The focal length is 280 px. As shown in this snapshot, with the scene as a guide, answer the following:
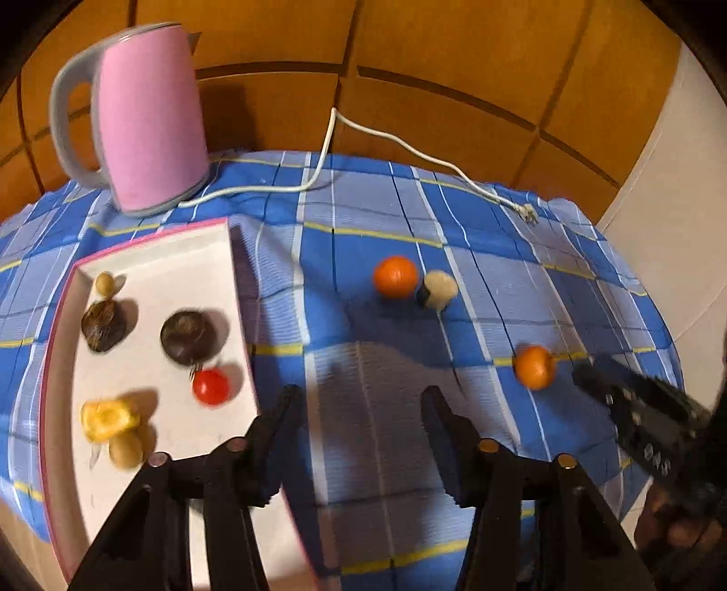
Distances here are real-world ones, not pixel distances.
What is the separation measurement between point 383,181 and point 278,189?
0.157 meters

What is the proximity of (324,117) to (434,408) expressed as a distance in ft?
1.503

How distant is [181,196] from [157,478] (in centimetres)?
32.8

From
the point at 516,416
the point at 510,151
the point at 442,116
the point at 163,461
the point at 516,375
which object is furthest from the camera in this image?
the point at 510,151

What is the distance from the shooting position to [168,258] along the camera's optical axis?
22.0 centimetres

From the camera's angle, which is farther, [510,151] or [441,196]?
[510,151]

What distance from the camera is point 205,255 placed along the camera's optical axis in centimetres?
23.0

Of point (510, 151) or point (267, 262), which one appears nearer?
point (267, 262)

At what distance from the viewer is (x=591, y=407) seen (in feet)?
0.718

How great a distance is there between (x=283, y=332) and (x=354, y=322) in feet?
0.184

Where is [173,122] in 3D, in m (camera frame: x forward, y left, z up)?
(0.197, 0.205, 0.212)

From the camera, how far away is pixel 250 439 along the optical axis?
3.07 inches

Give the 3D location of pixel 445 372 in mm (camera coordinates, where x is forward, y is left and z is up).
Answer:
(216, -68, -45)

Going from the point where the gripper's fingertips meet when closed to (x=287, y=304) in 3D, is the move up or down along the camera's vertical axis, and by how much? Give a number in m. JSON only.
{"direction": "up", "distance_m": 0.044}

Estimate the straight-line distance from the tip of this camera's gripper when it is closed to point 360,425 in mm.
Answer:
56

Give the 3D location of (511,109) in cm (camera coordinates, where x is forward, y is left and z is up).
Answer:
(35.1, -27.6, 38.0)

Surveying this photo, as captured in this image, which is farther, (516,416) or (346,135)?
(346,135)

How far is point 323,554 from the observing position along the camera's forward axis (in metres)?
0.120

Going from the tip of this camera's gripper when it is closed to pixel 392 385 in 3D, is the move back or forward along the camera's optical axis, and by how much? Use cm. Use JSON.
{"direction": "forward", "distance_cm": 4.6}

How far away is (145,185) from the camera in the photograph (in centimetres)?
22.4

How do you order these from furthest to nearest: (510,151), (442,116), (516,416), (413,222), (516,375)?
(510,151), (442,116), (413,222), (516,375), (516,416)

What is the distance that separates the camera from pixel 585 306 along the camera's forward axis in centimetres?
32.6

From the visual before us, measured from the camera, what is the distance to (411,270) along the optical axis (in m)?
0.231

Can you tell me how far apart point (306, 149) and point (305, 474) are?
18.52 inches

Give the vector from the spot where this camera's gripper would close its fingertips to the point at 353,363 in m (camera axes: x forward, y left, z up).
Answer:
(0.047, 0.004, 0.005)

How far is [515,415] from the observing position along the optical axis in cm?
20.2

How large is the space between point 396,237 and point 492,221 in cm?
19.3
